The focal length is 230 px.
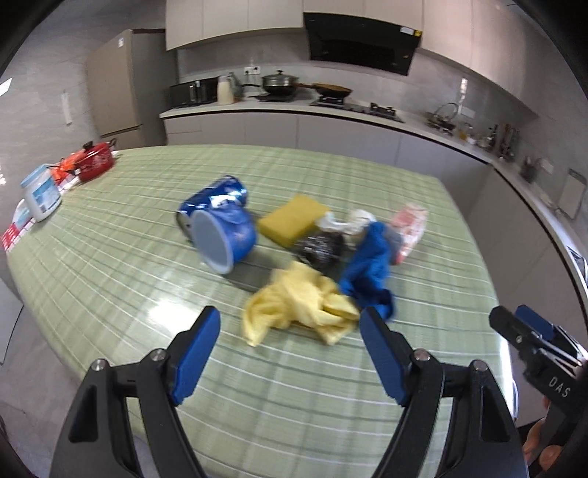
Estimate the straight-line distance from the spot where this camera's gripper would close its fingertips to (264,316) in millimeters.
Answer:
100

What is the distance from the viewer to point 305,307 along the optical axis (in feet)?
0.676

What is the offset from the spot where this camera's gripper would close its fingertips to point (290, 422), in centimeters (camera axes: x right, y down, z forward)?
(0.3, 12.4, 3.5)

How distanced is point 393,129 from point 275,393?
1714 mm

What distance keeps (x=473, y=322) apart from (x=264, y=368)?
0.286 metres

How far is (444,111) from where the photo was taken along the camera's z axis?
1355 millimetres

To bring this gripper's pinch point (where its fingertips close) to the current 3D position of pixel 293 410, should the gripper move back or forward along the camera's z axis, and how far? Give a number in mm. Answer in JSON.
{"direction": "forward", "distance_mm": 43}

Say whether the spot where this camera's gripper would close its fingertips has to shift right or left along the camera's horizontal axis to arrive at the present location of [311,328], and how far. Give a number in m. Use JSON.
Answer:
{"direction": "right", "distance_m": 0.027}

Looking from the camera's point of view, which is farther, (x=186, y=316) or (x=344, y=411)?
(x=186, y=316)

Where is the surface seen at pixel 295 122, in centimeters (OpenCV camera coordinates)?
(6.2, -96.5, 148.3)

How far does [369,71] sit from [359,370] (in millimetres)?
2195

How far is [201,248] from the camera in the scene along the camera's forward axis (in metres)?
0.290

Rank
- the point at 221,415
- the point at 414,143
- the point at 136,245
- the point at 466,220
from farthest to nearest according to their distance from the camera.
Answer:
the point at 466,220
the point at 414,143
the point at 136,245
the point at 221,415

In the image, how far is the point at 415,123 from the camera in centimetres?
139.9

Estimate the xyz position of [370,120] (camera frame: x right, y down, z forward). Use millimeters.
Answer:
(602, -946, 1339)

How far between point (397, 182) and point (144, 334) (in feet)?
1.880

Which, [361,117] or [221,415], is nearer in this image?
[221,415]

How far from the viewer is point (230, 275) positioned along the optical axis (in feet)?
0.933

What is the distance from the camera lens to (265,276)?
0.934ft

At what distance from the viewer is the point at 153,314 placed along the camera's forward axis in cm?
23.8

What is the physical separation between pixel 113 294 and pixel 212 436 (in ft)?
0.778

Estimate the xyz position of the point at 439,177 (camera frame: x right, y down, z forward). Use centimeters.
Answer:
(122.5, -59.7, 143.7)

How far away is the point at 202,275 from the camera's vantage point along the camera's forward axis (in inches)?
11.16

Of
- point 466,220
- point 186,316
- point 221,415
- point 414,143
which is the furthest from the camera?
point 466,220

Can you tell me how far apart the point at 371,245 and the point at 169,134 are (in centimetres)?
227.4

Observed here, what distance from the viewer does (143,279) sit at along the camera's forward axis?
0.273 metres

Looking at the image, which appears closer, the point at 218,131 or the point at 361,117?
the point at 361,117
